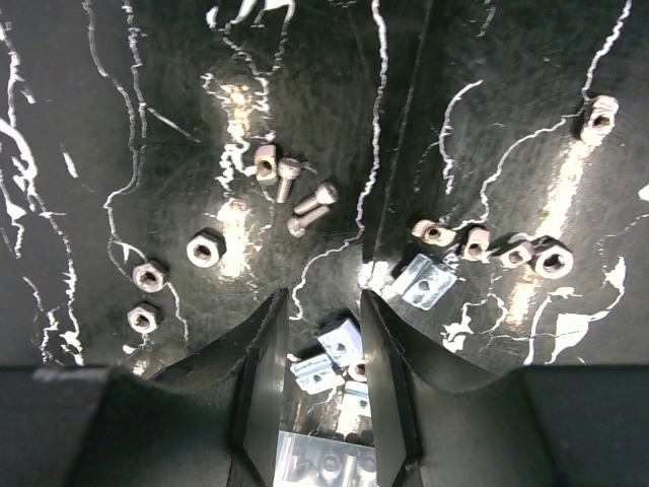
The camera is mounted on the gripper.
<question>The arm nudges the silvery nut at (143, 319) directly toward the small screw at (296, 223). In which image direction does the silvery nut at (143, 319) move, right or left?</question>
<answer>Right</answer>
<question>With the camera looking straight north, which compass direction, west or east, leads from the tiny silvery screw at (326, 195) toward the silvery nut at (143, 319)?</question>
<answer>West</answer>
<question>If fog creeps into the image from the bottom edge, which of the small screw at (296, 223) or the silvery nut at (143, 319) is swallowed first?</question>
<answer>The silvery nut</answer>
